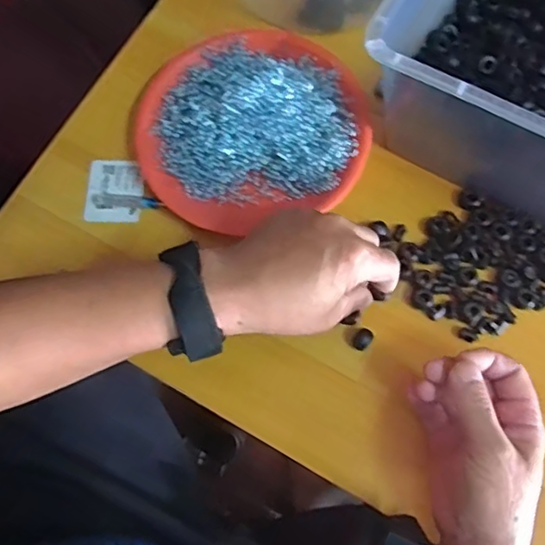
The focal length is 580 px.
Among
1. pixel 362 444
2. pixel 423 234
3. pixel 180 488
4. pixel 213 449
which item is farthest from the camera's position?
pixel 213 449

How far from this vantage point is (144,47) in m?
0.550

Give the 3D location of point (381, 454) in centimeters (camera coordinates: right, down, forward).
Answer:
(8.2, 13.7, 43.4)

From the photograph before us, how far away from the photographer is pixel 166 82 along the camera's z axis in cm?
51.6

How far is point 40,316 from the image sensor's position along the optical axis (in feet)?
1.068

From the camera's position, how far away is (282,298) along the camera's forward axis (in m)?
0.364

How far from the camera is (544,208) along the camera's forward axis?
0.470 meters

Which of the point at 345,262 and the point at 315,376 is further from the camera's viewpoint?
the point at 315,376

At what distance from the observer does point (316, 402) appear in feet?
1.488

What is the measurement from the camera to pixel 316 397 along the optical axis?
1.490 feet

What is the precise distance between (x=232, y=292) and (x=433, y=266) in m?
0.192

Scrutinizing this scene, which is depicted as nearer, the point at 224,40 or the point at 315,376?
the point at 315,376

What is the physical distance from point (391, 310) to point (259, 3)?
1.097ft

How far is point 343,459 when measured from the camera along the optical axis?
0.441 metres

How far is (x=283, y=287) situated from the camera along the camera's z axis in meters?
0.364

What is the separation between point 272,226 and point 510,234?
0.207 m

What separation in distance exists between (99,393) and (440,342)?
1.006 feet

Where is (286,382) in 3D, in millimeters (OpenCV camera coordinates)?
(11, 88, 459)

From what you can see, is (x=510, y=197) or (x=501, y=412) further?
(x=510, y=197)

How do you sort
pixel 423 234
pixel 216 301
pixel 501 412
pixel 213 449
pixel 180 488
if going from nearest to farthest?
pixel 216 301, pixel 501 412, pixel 423 234, pixel 180 488, pixel 213 449

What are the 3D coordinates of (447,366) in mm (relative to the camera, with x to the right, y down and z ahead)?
(120, 64, 394)

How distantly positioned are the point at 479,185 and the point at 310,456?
0.263 metres

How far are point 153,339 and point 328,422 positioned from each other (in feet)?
0.561
